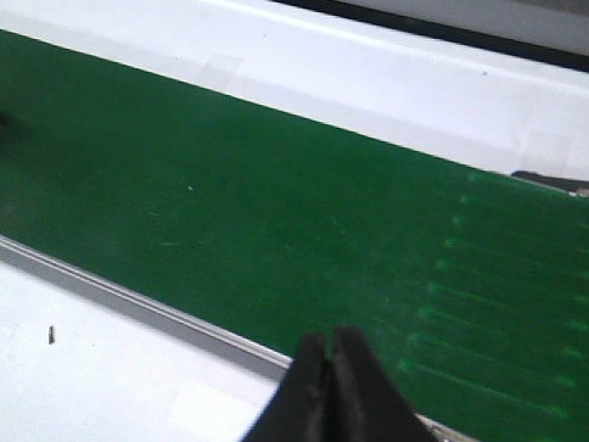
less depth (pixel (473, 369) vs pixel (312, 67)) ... pixel (473, 369)
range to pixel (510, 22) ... 18.4 inches
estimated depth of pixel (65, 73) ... 17.4 inches
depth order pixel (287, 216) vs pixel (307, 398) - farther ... pixel (287, 216)
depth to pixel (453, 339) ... 11.9 inches
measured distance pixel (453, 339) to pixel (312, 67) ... 11.3 inches
